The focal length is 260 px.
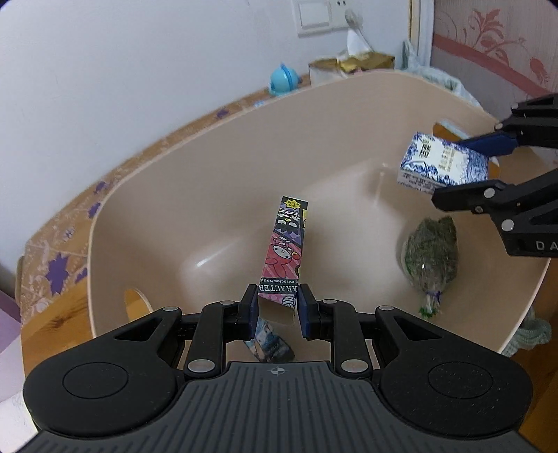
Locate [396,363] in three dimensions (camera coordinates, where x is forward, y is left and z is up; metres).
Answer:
(0.058, -0.031, -0.036)

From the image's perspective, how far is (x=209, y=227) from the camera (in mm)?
236

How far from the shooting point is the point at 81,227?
0.32 meters

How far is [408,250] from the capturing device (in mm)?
203

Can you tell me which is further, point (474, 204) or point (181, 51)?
point (181, 51)

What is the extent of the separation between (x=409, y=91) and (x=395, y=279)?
0.18 m

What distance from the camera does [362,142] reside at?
0.26 meters

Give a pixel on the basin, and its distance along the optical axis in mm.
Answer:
(216, 167), 198 mm

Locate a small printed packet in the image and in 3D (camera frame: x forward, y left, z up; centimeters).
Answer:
[270,343], at (17.4, 0.6, -8.2)

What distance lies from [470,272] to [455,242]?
3.8 cm

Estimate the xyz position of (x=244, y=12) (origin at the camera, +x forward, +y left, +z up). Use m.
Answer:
(0.325, 0.058, 0.366)

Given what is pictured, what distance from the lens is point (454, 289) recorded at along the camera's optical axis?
0.19 metres

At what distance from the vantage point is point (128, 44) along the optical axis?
0.27 m

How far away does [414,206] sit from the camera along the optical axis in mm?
243

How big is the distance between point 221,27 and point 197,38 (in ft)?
0.15

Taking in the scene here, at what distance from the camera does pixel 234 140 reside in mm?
190

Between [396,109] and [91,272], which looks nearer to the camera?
[91,272]

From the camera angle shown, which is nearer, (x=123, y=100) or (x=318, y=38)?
(x=123, y=100)

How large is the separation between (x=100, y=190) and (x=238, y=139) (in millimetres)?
322
